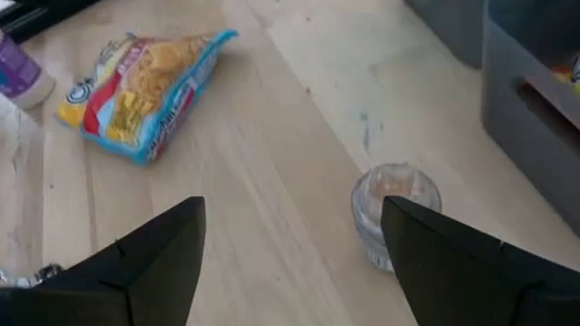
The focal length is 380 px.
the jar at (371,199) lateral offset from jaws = Right by 4 cm
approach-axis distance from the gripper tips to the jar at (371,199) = 5 cm
